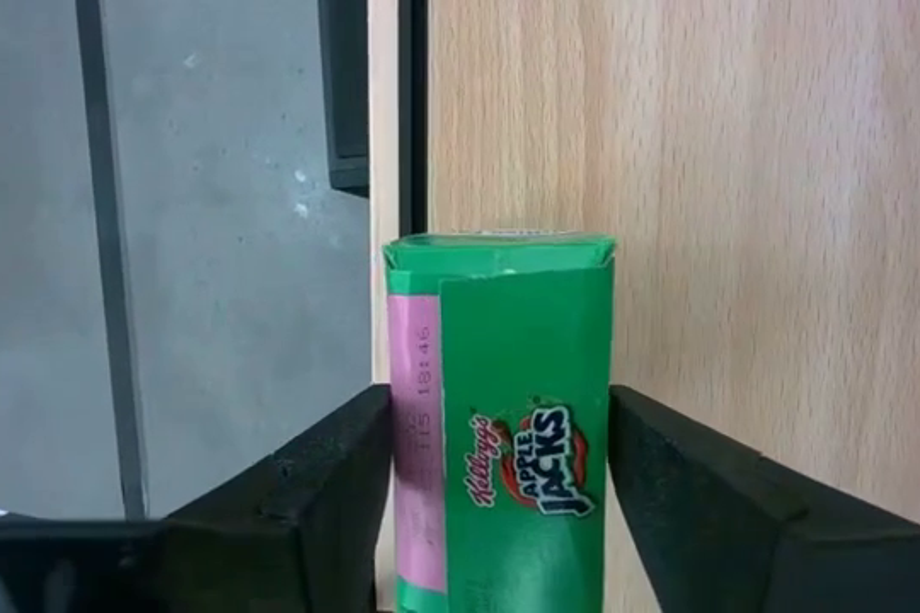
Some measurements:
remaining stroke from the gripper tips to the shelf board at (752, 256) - 8.8 centimeters
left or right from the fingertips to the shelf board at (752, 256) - right
